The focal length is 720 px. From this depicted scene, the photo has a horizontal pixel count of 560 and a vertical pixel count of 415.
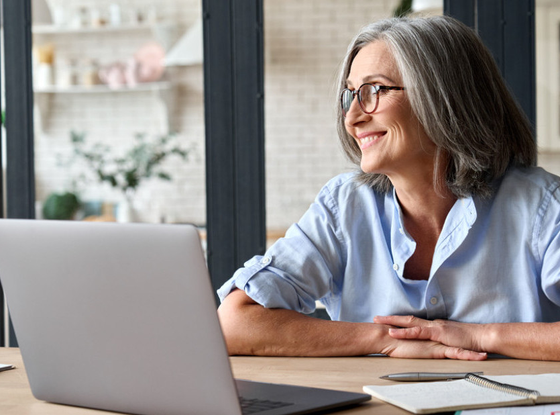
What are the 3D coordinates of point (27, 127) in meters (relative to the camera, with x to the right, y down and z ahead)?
(-0.92, -0.29, 2.62)

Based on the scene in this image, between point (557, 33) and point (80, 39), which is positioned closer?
point (557, 33)

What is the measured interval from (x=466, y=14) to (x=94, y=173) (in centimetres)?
424

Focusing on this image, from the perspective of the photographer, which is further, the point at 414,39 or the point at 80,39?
the point at 80,39

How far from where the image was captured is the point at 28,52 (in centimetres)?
261

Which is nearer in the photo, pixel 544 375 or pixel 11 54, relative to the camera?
pixel 544 375

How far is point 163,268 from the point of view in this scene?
0.82m

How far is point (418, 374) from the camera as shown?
1.12m

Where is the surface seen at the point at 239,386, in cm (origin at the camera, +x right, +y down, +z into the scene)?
(-6, 26, 105)

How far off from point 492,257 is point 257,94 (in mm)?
1124

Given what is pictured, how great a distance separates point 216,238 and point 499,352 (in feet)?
4.32

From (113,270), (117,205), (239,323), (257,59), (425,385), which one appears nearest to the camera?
(113,270)

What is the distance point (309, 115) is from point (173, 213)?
139 cm

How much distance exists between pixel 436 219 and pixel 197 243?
3.44 ft

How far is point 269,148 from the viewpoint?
20.3ft

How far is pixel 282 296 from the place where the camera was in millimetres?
1572

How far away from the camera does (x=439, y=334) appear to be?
1387mm

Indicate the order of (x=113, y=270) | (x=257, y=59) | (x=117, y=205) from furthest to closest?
(x=117, y=205) > (x=257, y=59) > (x=113, y=270)

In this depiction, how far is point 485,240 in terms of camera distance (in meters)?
1.64

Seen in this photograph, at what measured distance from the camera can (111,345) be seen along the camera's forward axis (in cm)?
91

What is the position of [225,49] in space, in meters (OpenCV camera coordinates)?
(-0.19, -0.54, 2.48)

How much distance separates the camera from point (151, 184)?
6009 mm

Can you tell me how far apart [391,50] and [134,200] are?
455cm
